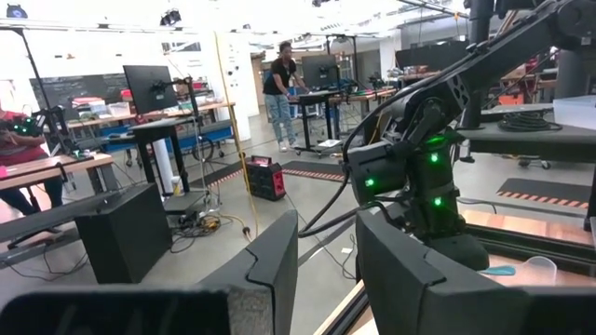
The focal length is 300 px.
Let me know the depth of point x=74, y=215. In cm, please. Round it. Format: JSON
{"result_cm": 191}
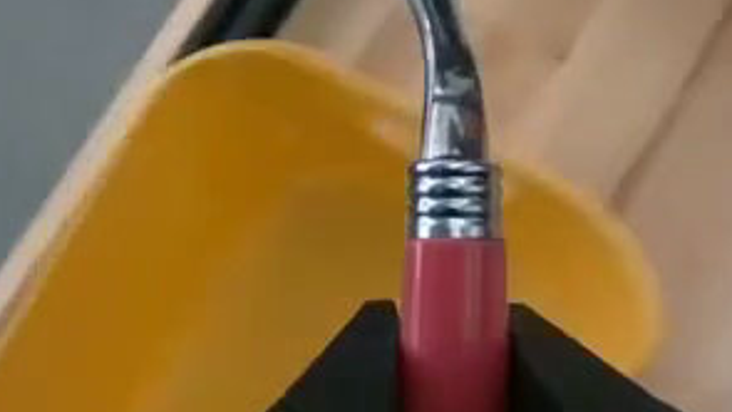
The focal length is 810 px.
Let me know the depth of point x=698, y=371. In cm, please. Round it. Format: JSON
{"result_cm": 25}
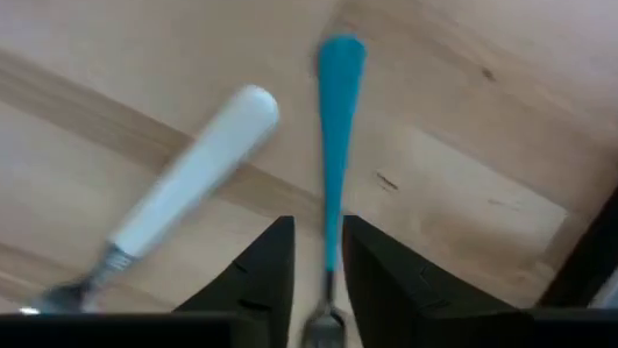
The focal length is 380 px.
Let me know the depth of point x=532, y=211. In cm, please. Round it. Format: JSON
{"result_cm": 17}
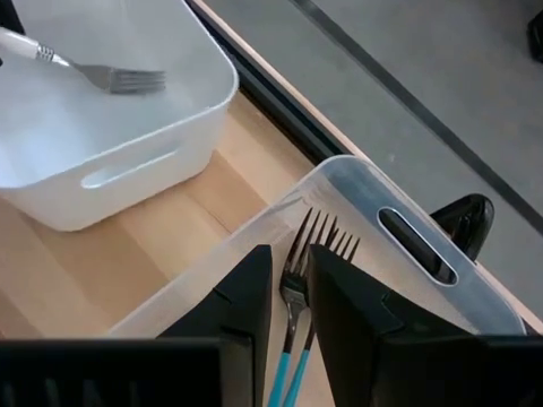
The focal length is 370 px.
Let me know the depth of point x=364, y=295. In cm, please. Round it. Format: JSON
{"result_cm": 7}
